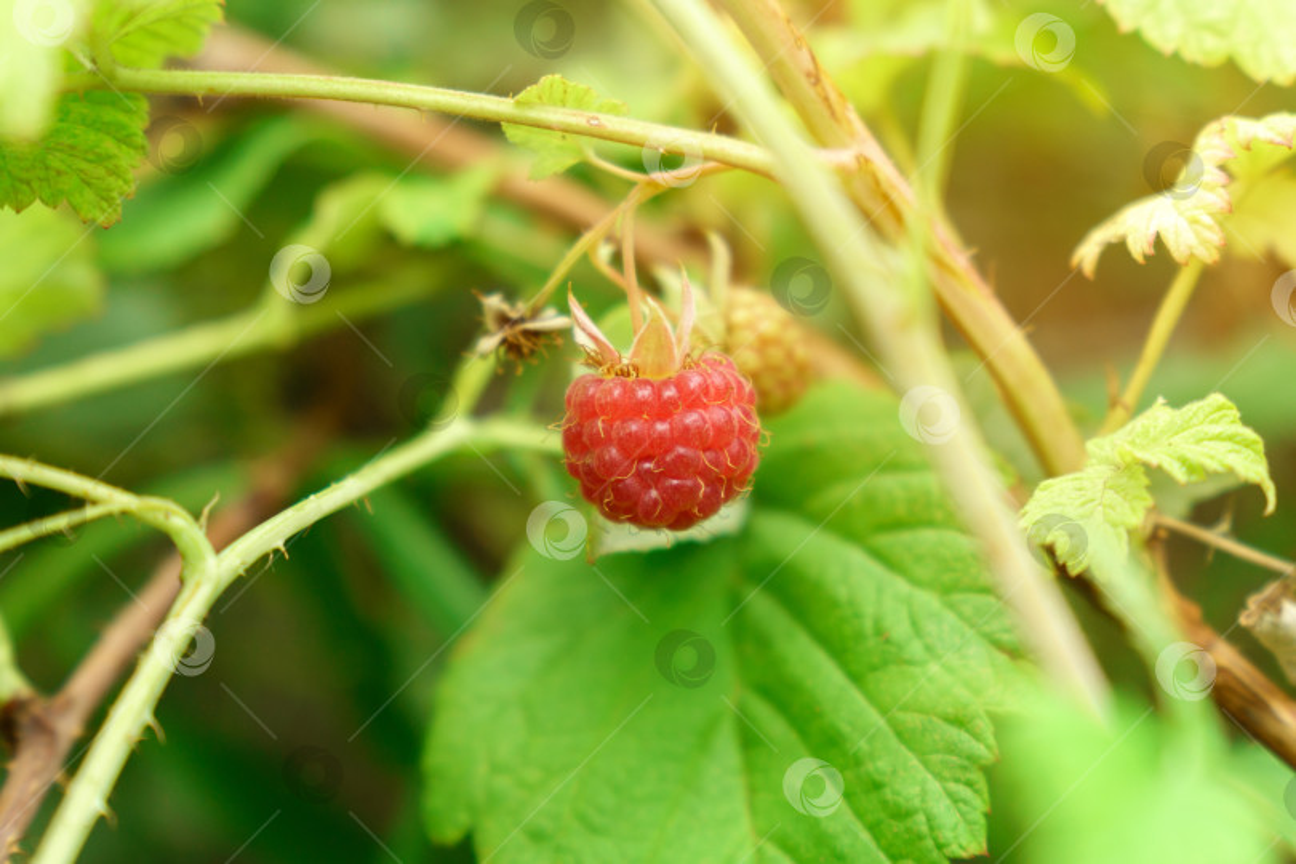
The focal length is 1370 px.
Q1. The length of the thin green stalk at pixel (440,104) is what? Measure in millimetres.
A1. I'd say 60 millimetres.

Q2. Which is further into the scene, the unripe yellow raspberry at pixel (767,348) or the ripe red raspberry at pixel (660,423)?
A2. The unripe yellow raspberry lies farther out.

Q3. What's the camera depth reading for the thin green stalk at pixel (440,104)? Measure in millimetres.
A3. I'd estimate 115 millimetres.

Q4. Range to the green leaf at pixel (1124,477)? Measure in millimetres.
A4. Around 121 millimetres.

